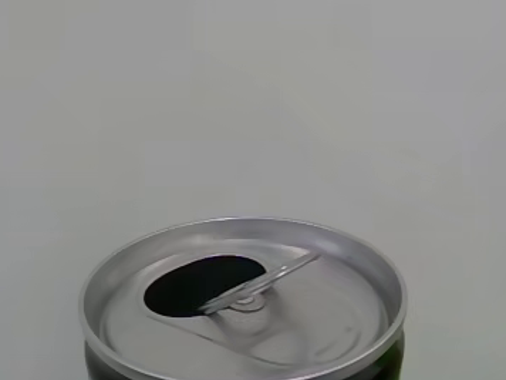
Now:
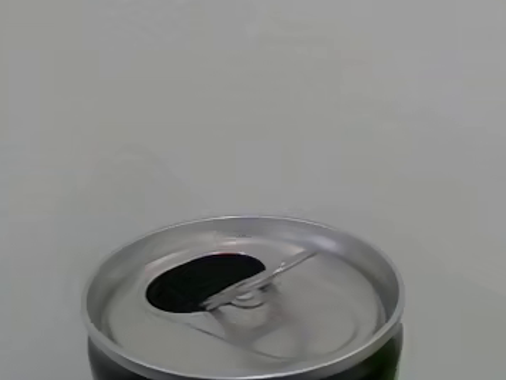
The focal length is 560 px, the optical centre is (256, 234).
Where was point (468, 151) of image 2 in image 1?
[389, 173]
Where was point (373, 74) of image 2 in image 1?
[311, 109]
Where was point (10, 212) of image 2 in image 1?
[16, 211]
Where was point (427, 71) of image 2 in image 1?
[353, 108]
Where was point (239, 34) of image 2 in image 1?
[205, 75]
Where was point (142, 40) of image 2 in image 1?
[129, 77]
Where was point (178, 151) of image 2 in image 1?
[155, 165]
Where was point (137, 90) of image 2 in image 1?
[123, 116]
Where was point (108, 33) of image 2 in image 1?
[103, 71]
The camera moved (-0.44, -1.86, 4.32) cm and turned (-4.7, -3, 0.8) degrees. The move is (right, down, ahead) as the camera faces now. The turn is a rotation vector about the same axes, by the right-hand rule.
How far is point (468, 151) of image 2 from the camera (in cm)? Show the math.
In image 1: (389, 173)
Lens distortion: small
With the camera's turn undone = (389, 173) rotated by (4.7, 3, -0.8) degrees = (421, 123)
Parallax in x = 421 - 468 = -47 px
Pixels from centre = 421 - 256 = 165 px
Depth = (focal length * move right - pixels from centre * move ahead) / parallax = (560 * (-0.44) - 165 * 4.32) / (-47) = (-246.4 - 712.8) / (-47) = -959.2 / (-47) = 20.4 cm
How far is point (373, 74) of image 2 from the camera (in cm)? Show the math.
In image 1: (311, 109)
Lens distortion: small
With the camera's turn undone = (311, 109) rotated by (4.7, 3, -0.8) degrees = (340, 58)
Parallax in x = 340 - 373 = -33 px
Pixels from centre = 340 - 256 = 84 px
Depth = (focal length * move right - pixels from centre * move ahead) / parallax = (560 * (-0.44) - 84 * 4.32) / (-33) = (-246.4 - 362.88) / (-33) = -609.28 / (-33) = 18.5 cm
